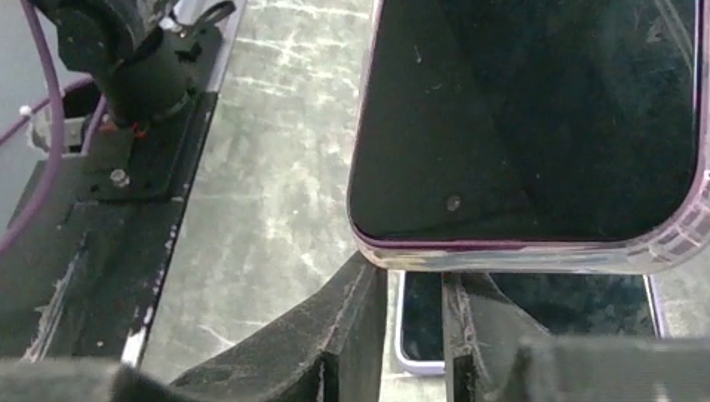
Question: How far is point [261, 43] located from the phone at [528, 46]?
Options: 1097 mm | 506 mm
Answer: 506 mm

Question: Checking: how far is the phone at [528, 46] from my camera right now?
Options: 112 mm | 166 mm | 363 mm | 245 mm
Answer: 112 mm

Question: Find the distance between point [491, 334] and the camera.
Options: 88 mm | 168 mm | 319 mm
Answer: 88 mm

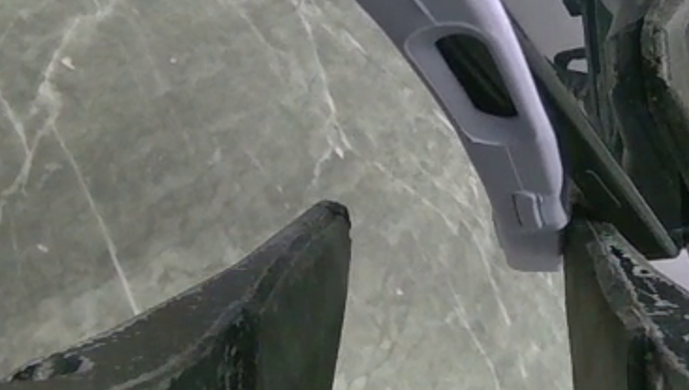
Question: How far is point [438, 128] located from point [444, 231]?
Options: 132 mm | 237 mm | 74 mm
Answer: 132 mm

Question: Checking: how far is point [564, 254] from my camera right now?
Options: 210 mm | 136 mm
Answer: 136 mm

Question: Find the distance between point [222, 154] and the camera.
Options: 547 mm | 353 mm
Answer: 547 mm

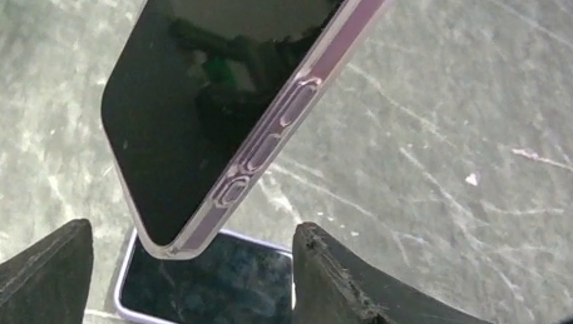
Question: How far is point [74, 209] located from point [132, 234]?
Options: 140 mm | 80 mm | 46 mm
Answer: 46 mm

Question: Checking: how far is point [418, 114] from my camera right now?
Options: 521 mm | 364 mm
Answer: 521 mm

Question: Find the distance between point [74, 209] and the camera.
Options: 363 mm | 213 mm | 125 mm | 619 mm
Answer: 363 mm

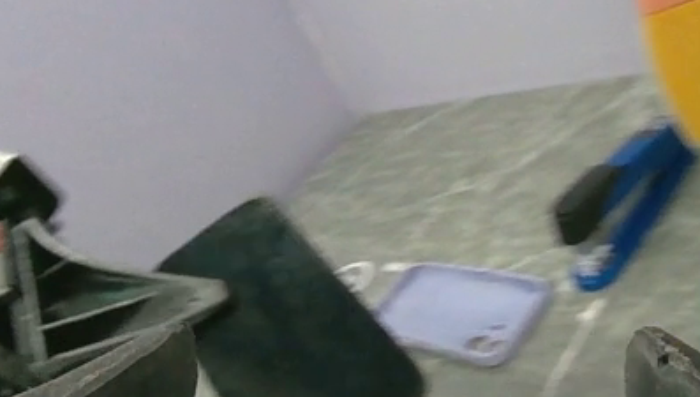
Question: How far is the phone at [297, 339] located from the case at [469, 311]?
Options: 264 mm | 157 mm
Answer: 264 mm

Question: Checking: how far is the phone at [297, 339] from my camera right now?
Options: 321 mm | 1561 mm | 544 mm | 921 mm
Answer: 321 mm

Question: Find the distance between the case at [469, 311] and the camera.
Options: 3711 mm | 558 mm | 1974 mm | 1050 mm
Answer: 558 mm

